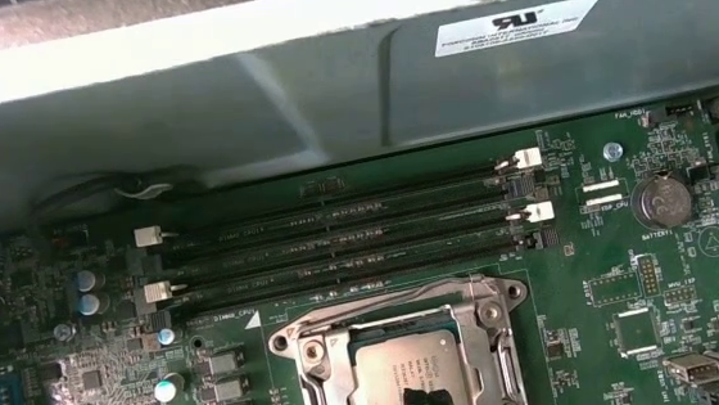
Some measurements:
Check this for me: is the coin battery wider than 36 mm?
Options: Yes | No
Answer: No
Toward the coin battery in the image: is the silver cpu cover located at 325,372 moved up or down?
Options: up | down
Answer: up
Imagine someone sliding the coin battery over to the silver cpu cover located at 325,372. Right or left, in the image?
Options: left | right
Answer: left
